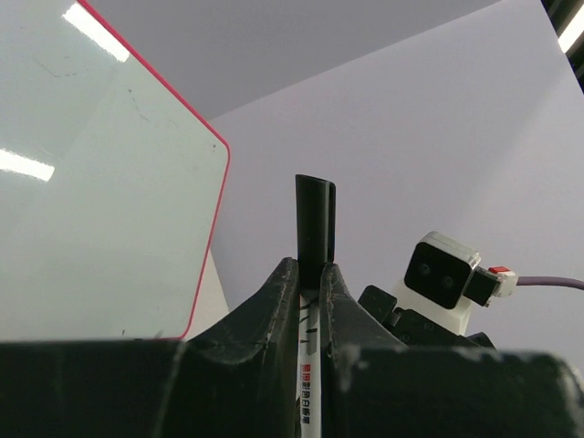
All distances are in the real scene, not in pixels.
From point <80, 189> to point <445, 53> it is 86.8 centimetres.
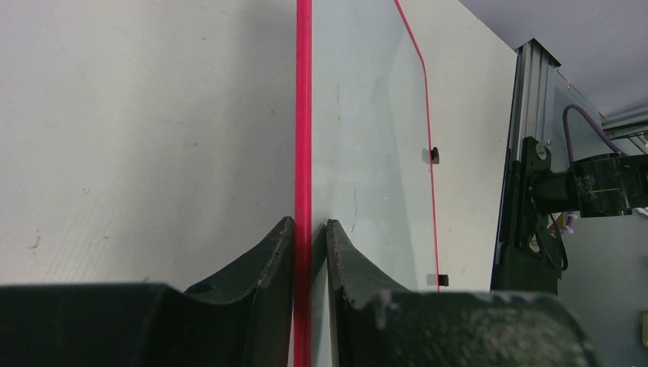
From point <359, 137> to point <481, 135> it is 38.0 centimetres.
